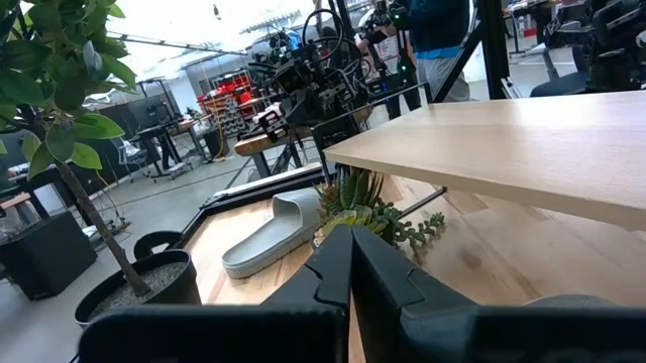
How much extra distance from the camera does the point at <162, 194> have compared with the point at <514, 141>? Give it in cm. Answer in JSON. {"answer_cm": 462.3}
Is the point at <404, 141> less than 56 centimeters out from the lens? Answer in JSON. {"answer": true}
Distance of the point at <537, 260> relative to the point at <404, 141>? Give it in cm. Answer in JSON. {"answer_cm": 18.3}
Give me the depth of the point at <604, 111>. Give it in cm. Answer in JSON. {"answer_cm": 26.2}
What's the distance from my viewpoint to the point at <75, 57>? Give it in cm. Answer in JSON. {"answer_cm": 24.2}
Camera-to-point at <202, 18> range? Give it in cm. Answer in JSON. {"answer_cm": 437.7}
